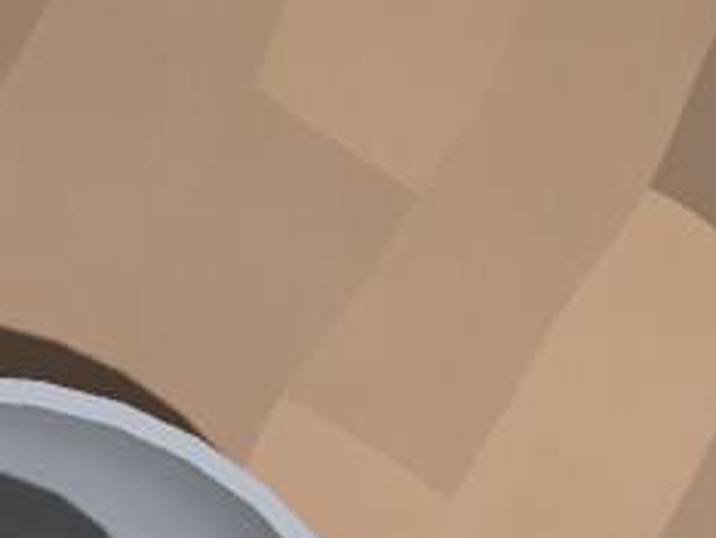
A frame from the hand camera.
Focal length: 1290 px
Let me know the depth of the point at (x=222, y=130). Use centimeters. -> 19.7 centimeters
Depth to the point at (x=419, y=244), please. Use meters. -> 0.207 meters
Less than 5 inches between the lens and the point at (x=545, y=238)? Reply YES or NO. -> NO
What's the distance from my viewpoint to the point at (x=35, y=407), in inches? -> 6.0 inches
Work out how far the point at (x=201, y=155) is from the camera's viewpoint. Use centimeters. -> 19.5 centimeters
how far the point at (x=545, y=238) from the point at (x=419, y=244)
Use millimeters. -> 22 millimeters
